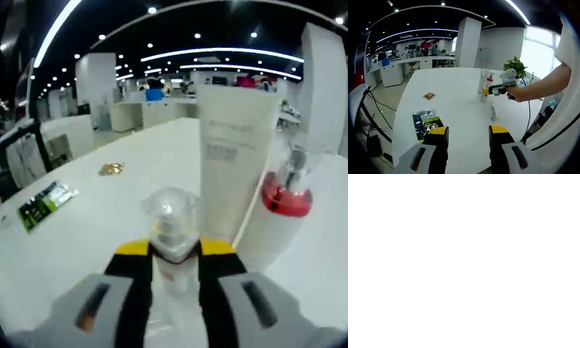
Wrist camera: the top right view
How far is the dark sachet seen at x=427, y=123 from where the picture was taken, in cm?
approx. 26.0 centimeters
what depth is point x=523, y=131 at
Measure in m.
approx. 0.270 meters
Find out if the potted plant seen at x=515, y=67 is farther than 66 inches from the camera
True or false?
false
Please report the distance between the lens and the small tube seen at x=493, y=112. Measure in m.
approx. 0.360 meters
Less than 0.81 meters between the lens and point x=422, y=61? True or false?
false
